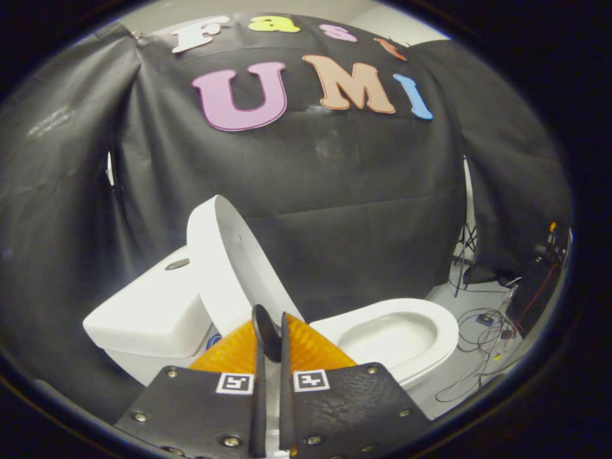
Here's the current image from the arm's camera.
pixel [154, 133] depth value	436 mm
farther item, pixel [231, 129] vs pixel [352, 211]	pixel [352, 211]
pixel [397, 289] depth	819 mm
